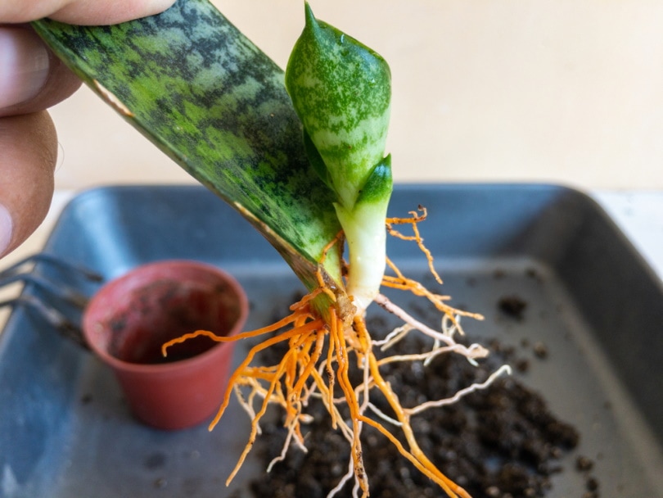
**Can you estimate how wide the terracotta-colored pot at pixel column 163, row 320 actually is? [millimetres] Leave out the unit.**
60

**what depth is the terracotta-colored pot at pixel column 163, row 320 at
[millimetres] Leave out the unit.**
284

